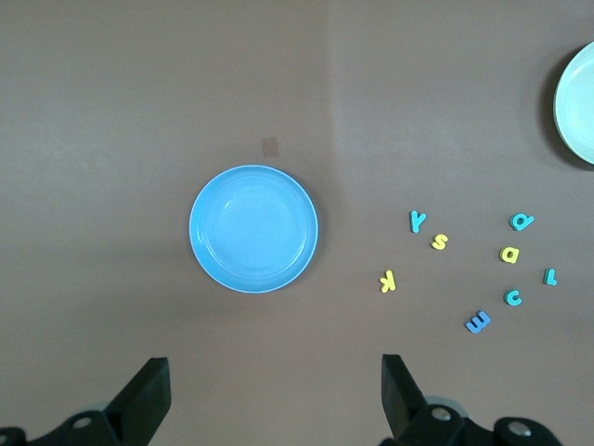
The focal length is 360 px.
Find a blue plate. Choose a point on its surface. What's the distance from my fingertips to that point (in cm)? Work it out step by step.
Where the fingertips would meet: pixel (277, 363), depth ≈ 16.4 cm
Blue plate: pixel (252, 229), depth ≈ 57.0 cm
Ahead = object depth - fingertip depth = 57.0 - 16.4 = 40.6 cm
Right of the fingertips ≈ -6.4 cm
Down from the fingertips ≈ -5.8 cm
Straight-line distance = √(ahead² + right² + down²) = √(40.6² + (-6.4)² + (-5.8)²) = 41.5 cm
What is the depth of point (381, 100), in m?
0.552
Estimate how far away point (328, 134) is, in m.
0.558
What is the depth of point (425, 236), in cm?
57.4
